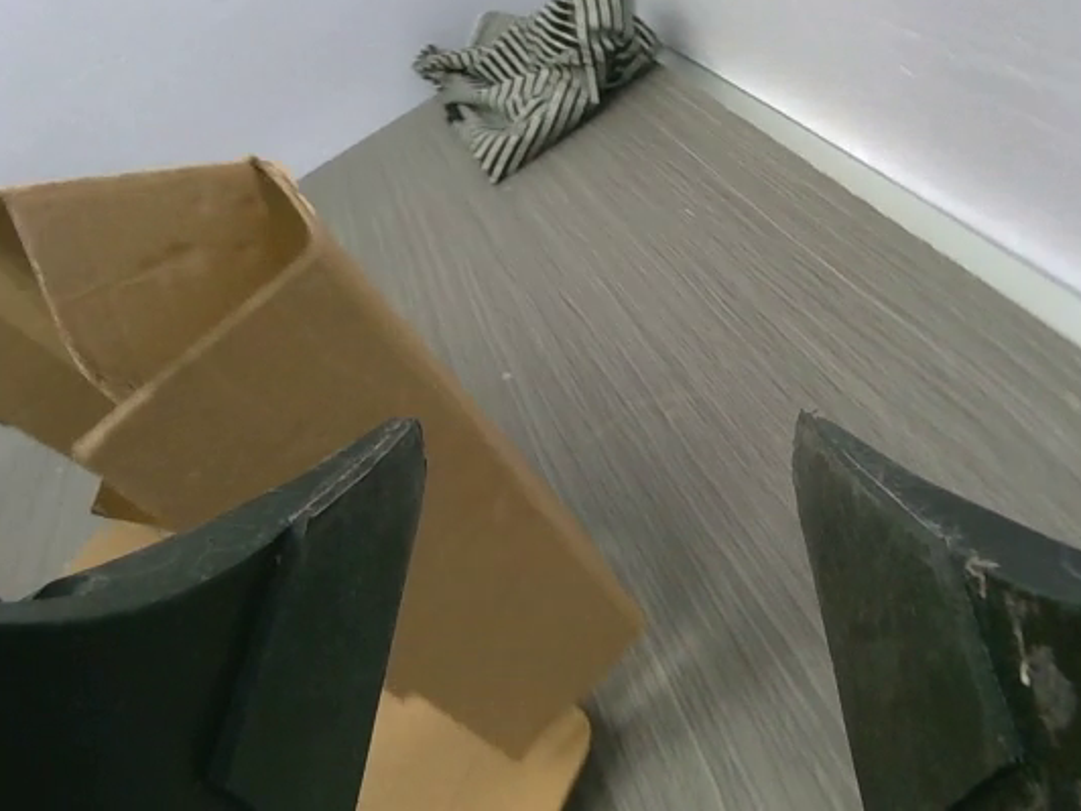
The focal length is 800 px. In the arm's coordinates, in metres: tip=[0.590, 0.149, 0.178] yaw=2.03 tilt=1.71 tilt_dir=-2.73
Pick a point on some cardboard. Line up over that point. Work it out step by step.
Cardboard: pixel (427, 761)
Where the gripper would land: (775, 749)
Offset right in the image ≈ -0.127 m
Offset up in the image ≈ 0.012 m
Image right, in the arm's axes = (cos(yaw), sin(yaw)) = (cos(2.03), sin(2.03)) = (-0.443, 0.896)
Image up, in the arm's axes = (-sin(yaw), cos(yaw)) = (-0.896, -0.443)
Move = offset right × image right + offset up × image up = -0.127 × (-0.443, 0.896) + 0.012 × (-0.896, -0.443) = (0.046, -0.119) m
New position = tip + move = (0.590, 0.149) + (0.046, -0.119) = (0.636, 0.030) m
Distance to move = √(0.046² + (-0.119)²) = 0.128 m
Lined up before moving (within 0.02 m)? 0.128 ≥ 0.02, so no
